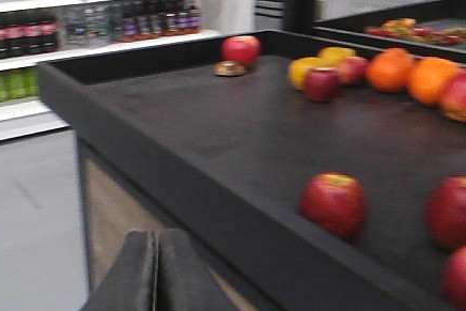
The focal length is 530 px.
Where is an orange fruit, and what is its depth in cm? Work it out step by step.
Position in the image: (432, 73)
Endpoints: (415, 98), (443, 59)
Size in pixels = √((443 − 415)² + (98 − 59)²) = 48 px
Physical size ≈ 9.0 cm
Depth = focal length × physical size ÷ size in pixels = 530 × 9.0 ÷ 48 = 99.4 cm
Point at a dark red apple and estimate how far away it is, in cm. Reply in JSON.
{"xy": [332, 201], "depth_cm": 57.9}
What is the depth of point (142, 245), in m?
0.107
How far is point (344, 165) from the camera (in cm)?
81.7
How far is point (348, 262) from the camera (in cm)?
46.0
